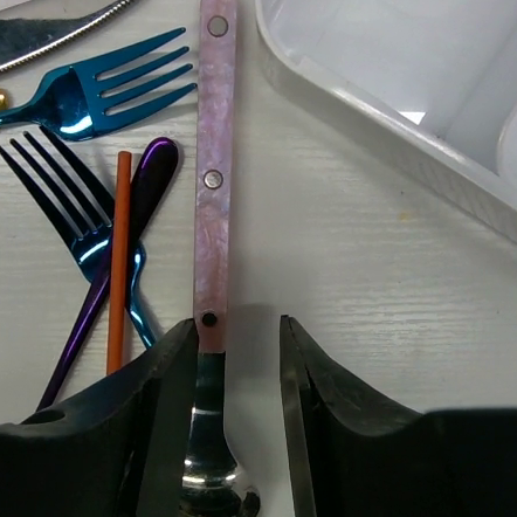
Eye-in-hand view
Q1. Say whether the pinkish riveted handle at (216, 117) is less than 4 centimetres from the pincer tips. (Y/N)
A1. N

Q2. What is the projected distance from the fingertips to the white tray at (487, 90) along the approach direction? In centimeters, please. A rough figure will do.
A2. 6 centimetres

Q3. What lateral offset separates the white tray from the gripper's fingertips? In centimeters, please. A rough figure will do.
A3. 8 centimetres to the right

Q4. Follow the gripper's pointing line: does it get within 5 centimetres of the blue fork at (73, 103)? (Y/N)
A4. N

